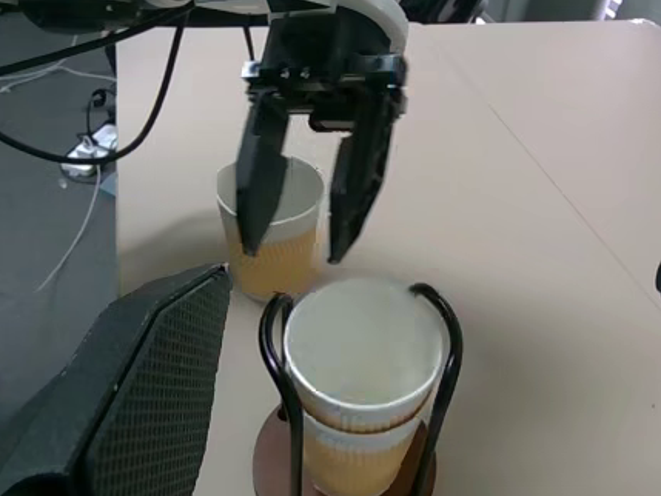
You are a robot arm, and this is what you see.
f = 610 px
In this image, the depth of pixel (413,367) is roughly 27.4cm.
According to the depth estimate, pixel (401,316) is 27.9cm from the camera.
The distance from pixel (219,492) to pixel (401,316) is 14.5cm.
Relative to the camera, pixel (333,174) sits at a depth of 28.1cm.
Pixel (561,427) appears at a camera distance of 36.9cm.
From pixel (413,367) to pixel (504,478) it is 12.2cm.
